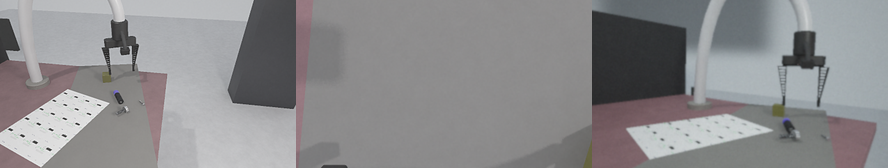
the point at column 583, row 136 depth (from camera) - 16.2 cm
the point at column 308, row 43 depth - 16.3 cm
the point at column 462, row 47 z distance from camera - 15.6 cm
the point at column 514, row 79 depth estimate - 15.7 cm
